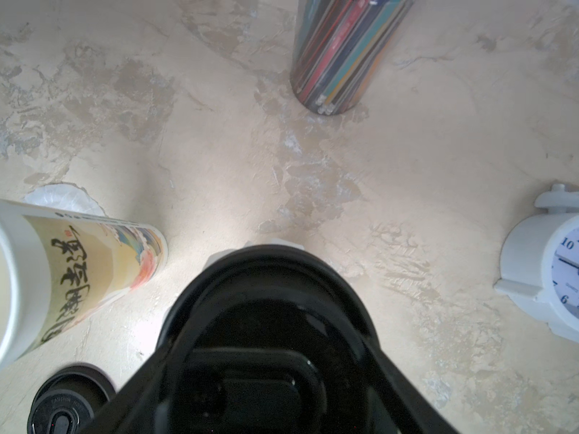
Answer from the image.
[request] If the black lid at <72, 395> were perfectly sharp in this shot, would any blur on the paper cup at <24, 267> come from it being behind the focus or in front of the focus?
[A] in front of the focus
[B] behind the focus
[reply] A
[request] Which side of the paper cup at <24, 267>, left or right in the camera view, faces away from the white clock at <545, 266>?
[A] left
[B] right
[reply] A
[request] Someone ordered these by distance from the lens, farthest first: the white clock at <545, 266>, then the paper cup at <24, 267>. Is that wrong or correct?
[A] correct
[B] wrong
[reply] A
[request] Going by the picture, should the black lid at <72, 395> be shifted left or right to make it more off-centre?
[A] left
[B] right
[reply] A
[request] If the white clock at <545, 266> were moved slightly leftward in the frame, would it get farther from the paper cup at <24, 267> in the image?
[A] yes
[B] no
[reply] B
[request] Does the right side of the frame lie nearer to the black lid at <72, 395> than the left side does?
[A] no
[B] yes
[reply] A
